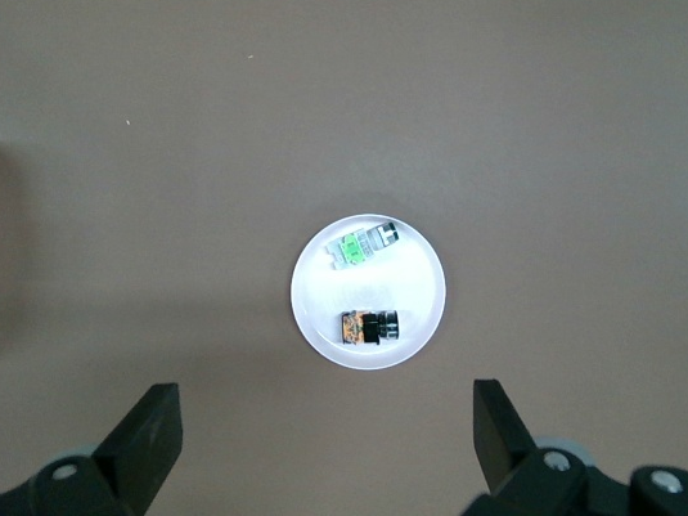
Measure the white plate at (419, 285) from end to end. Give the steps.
Real span ≈ 18.6 cm
Endpoints: (368, 214), (368, 369)
Span in the image = 369 - 214 = 155 px
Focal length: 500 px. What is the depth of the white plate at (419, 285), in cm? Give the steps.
Distance from the camera = focal length * real span / span in the image = 500 * 18.6 / 155 = 60.0 cm
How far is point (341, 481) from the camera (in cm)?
60.0
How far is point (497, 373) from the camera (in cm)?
61.7
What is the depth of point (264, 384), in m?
0.60
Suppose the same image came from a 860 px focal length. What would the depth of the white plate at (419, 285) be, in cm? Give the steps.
Distance from the camera = focal length * real span / span in the image = 860 * 18.6 / 155 = 103.2 cm
